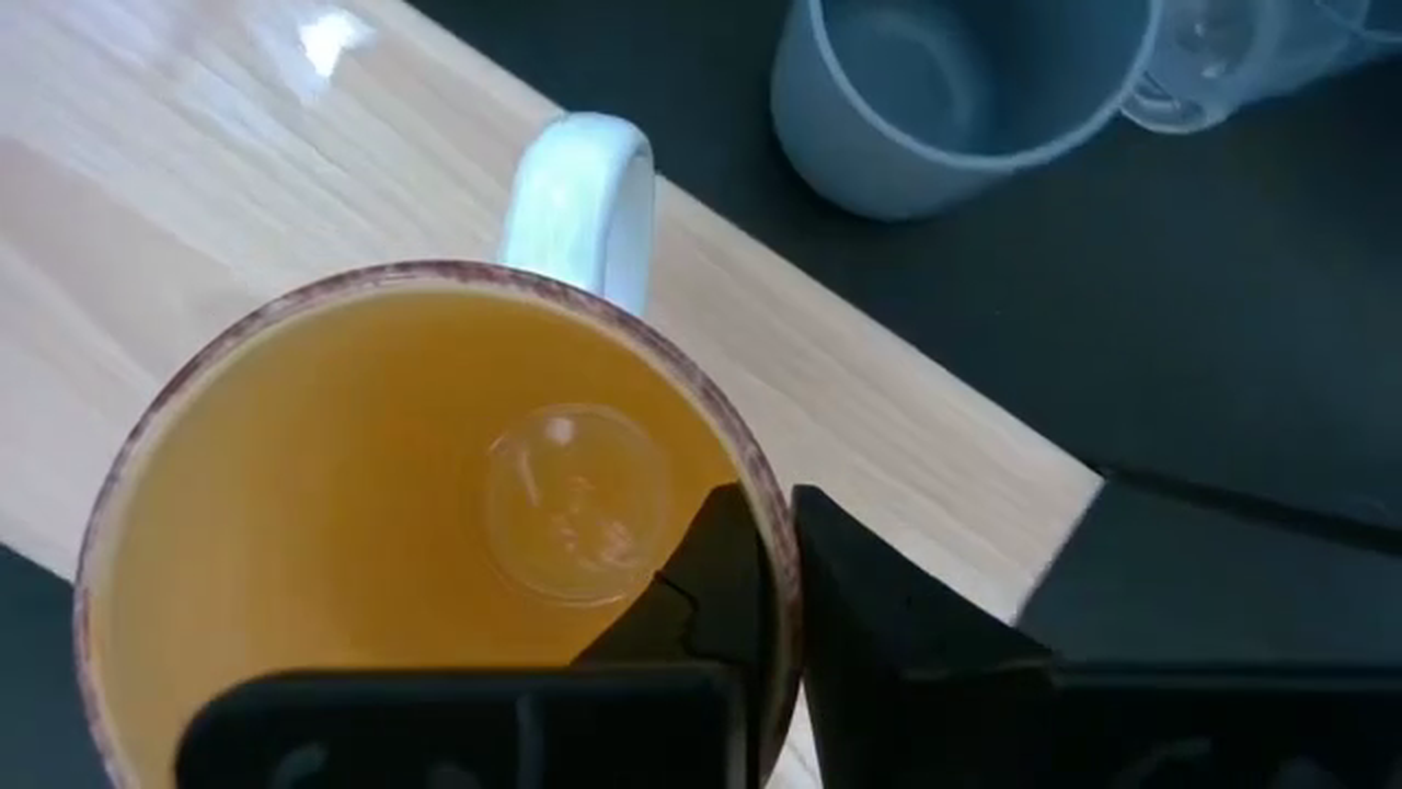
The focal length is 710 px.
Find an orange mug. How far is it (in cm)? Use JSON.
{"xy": [417, 472], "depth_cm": 13.1}
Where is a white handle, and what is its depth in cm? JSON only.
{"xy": [577, 237], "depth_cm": 11.2}
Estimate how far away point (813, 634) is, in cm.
8.1
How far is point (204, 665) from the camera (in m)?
0.10
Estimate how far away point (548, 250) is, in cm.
11.1
